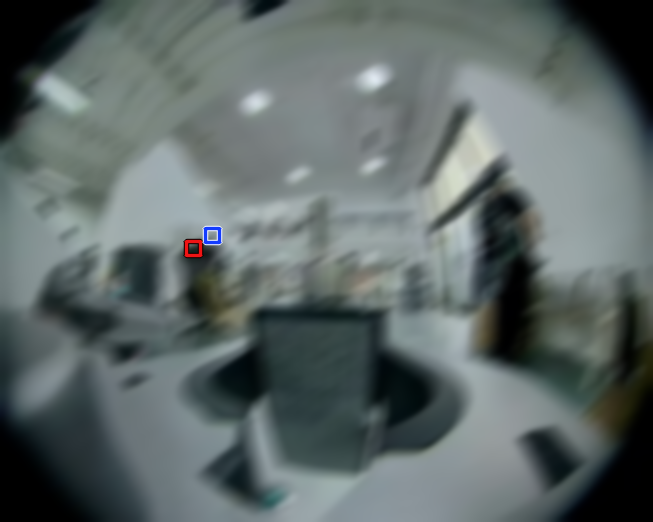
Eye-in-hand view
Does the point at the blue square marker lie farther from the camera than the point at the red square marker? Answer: Yes
